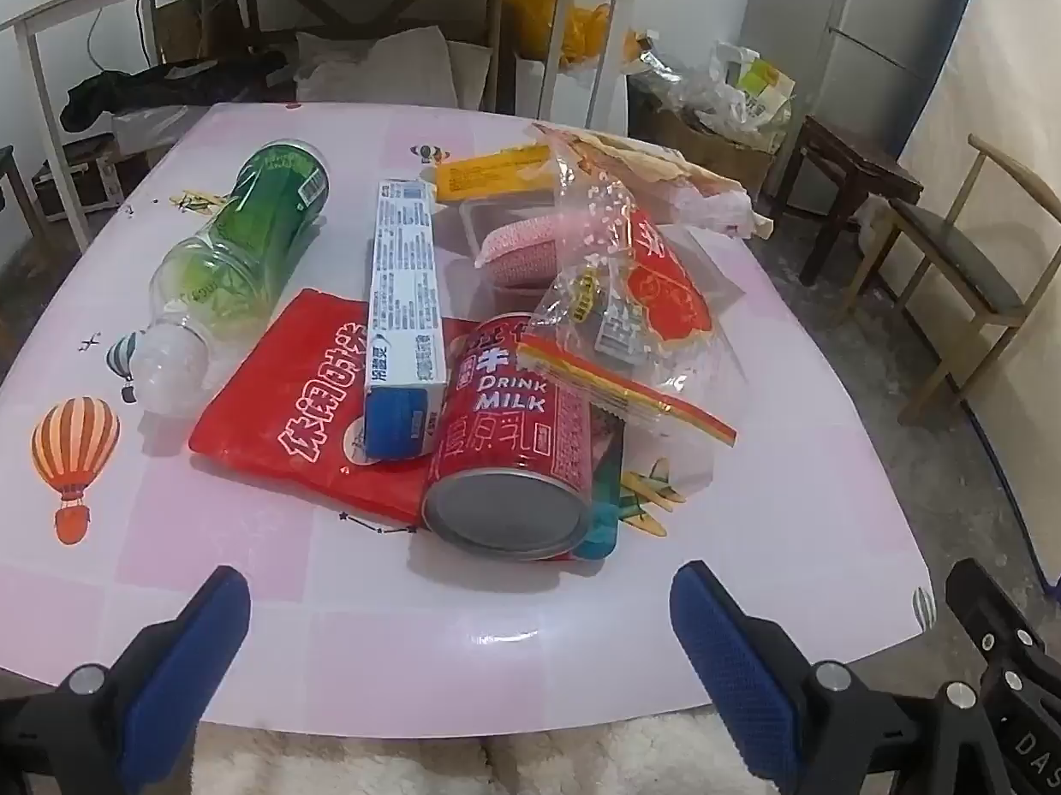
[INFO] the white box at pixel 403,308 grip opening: 0.033 metres
